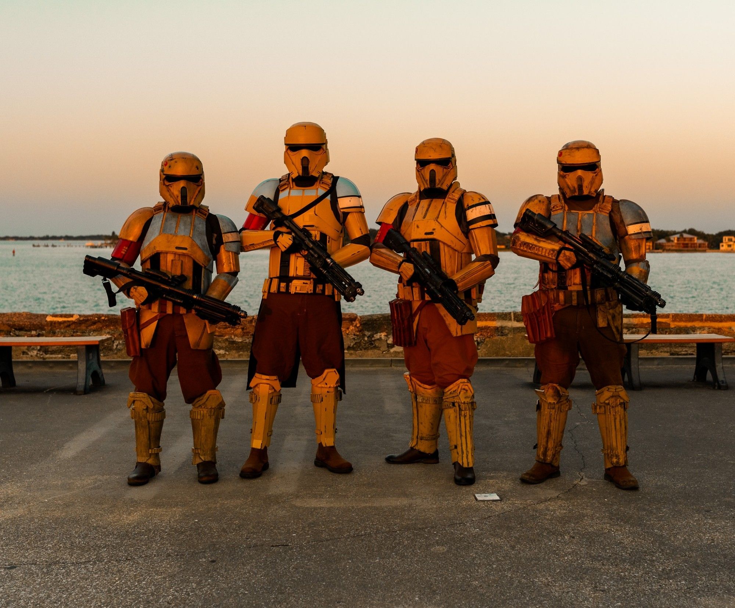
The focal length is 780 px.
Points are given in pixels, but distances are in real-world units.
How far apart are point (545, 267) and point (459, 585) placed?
2.43 m

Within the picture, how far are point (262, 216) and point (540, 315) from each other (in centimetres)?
201

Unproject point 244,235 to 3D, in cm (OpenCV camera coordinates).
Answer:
(-85, -48, 541)

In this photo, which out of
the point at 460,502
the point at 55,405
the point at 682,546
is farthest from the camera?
the point at 55,405

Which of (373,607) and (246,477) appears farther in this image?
(246,477)

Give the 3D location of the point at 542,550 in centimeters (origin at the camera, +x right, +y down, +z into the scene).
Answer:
(87, 122, 387)

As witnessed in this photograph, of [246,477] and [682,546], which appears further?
[246,477]

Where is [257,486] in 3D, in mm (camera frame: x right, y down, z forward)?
(-708, 1180, 5039)

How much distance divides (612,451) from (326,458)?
6.28ft

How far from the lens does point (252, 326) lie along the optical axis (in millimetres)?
10422

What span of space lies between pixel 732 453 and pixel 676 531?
6.35 feet

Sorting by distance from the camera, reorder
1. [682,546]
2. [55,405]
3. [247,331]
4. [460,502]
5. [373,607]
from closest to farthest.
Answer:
1. [373,607]
2. [682,546]
3. [460,502]
4. [55,405]
5. [247,331]

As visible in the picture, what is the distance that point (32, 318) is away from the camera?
11195 millimetres

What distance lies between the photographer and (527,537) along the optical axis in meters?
4.06

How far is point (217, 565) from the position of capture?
146 inches

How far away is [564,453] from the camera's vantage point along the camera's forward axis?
19.0ft

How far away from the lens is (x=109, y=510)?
14.9ft

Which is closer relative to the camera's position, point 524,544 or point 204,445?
point 524,544

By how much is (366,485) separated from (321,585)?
5.16 feet

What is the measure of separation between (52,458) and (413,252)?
306 centimetres

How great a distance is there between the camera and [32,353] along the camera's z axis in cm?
1020

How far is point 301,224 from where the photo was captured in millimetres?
5352

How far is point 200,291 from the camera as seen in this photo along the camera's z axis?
17.4ft
